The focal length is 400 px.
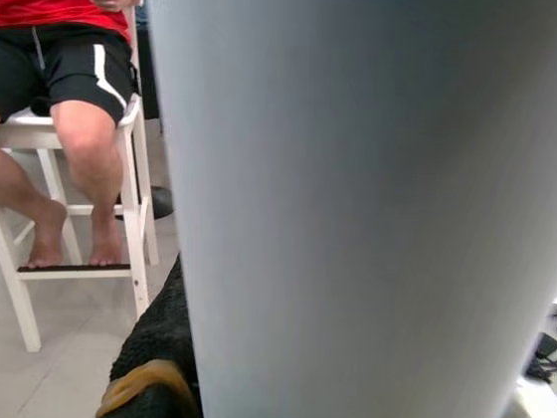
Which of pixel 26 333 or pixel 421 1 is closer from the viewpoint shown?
pixel 421 1

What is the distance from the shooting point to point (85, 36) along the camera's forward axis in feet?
2.943

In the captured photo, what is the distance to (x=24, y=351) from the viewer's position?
106.9 centimetres

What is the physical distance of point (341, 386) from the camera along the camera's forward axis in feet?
0.173

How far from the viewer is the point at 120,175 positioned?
89.7 cm

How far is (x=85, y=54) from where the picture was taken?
87.4cm

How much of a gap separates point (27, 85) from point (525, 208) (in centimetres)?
105.1

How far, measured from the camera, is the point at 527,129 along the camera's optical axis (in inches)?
1.83

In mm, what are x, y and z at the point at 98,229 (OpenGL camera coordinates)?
(-455, -52, -1009)

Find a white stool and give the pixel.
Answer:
(84, 272)

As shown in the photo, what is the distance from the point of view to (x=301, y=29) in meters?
0.044

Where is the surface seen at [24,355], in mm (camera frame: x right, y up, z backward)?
(-684, -395, -1060)

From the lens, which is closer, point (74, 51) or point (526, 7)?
point (526, 7)

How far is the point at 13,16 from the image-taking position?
86.6 cm

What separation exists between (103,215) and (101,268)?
16.2cm

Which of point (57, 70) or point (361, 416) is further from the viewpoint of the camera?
point (57, 70)

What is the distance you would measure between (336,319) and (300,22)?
35mm

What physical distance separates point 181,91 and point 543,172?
0.144ft
